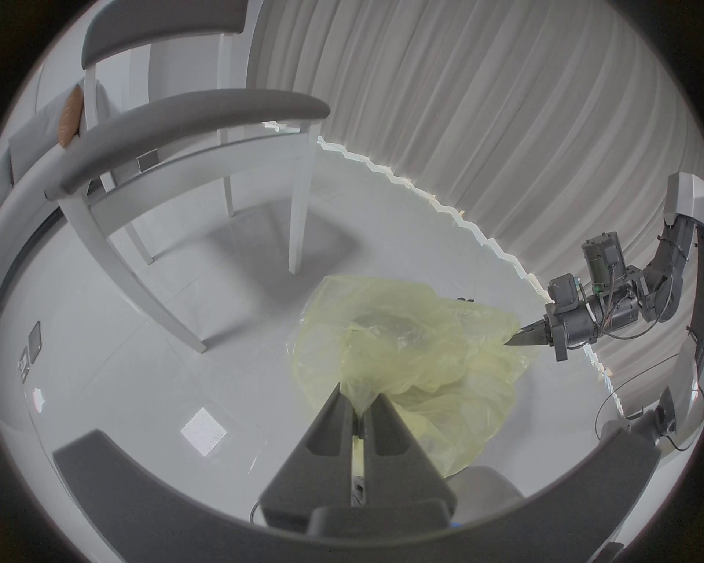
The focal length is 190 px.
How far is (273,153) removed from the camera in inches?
9.17

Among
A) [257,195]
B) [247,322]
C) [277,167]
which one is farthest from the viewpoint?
[277,167]

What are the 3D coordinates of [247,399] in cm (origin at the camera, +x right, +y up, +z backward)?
(-22.8, -25.3, -33.9)

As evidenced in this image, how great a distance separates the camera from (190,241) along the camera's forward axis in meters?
0.51

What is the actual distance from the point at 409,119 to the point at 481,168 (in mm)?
553

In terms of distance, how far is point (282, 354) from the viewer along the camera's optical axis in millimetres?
421

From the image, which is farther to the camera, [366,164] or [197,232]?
[366,164]

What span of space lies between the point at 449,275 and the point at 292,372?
72.1 cm

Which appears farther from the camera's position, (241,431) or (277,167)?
(277,167)

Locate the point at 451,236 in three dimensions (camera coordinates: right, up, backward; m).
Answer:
(0.571, 0.270, -1.008)

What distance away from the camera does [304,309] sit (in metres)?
0.51

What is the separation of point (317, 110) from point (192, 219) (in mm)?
649

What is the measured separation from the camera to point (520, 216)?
936 millimetres

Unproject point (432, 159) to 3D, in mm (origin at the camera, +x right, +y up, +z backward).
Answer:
(504, 785, -1022)

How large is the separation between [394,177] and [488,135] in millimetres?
672

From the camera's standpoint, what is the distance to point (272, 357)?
410 millimetres

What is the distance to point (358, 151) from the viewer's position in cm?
126.9

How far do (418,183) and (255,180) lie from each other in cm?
101.3

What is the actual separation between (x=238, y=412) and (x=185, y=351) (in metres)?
0.19

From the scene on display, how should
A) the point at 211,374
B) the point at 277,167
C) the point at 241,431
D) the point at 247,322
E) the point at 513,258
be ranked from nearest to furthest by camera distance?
the point at 241,431 → the point at 211,374 → the point at 247,322 → the point at 277,167 → the point at 513,258

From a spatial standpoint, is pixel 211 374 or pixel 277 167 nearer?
pixel 211 374

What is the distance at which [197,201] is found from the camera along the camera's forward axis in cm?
61.5

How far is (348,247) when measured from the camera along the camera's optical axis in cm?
69.2
